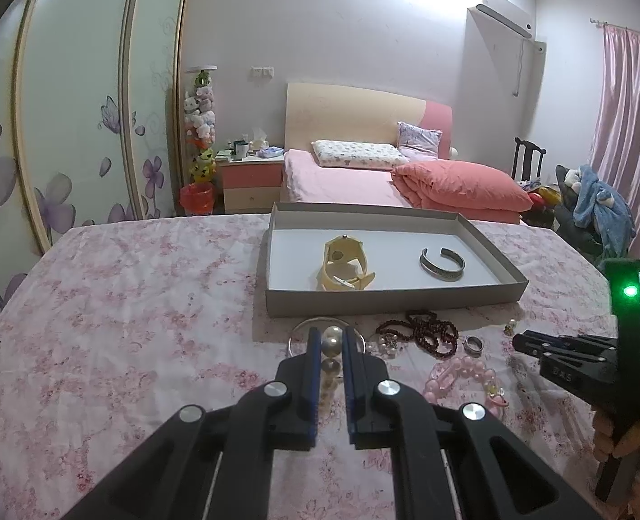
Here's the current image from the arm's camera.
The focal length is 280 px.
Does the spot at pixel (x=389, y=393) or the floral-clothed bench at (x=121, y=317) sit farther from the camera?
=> the floral-clothed bench at (x=121, y=317)
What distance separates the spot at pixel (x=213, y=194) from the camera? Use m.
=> 1.89 m
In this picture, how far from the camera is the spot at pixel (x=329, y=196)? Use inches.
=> 54 in
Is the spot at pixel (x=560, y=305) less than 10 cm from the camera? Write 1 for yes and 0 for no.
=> 0
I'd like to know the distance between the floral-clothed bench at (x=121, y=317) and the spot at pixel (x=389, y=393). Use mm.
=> 292 mm
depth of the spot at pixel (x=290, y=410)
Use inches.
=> 3 in
